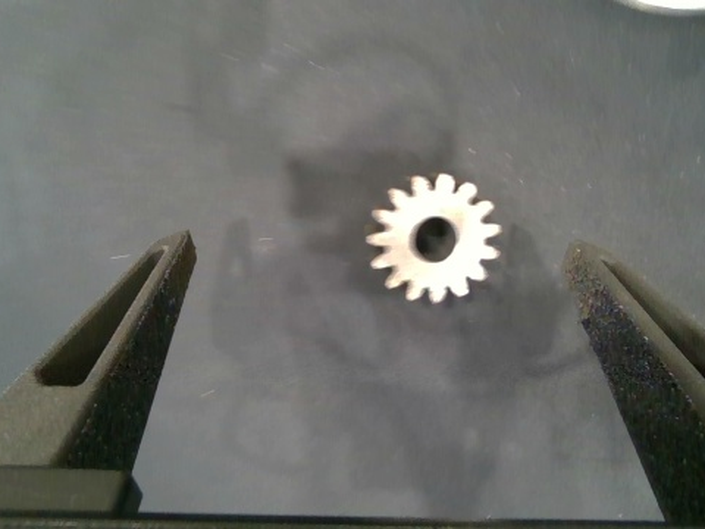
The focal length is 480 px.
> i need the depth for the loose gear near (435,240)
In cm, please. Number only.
16.1
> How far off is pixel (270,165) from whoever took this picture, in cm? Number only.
17.4
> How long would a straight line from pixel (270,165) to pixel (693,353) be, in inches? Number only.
5.4
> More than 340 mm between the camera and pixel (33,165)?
No.
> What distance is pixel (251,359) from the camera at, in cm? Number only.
19.0
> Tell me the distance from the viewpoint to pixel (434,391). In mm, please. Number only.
195
